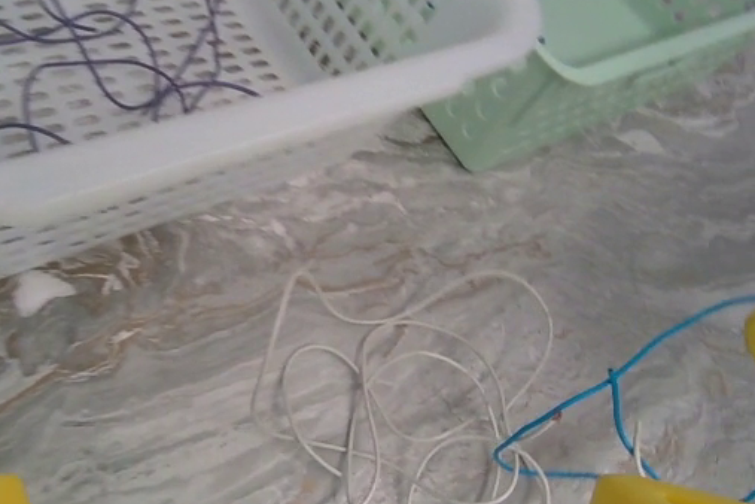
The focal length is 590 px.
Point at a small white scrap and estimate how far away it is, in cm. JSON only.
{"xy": [39, 288], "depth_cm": 22.6}
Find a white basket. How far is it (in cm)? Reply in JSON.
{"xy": [353, 26], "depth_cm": 27.3}
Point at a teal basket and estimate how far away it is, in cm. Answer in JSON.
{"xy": [651, 8], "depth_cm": 41.8}
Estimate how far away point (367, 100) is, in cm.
16.8
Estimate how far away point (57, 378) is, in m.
0.213
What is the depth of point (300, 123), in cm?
15.7
